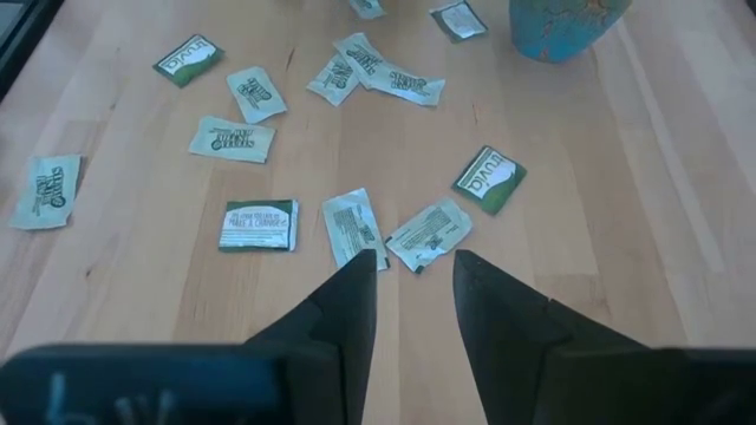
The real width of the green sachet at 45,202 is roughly 4 centimetres.
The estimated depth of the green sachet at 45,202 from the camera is 27 centimetres.
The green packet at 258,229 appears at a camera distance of 27 centimetres.
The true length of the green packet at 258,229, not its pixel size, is 5 centimetres.
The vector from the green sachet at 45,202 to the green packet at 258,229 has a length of 16 centimetres.
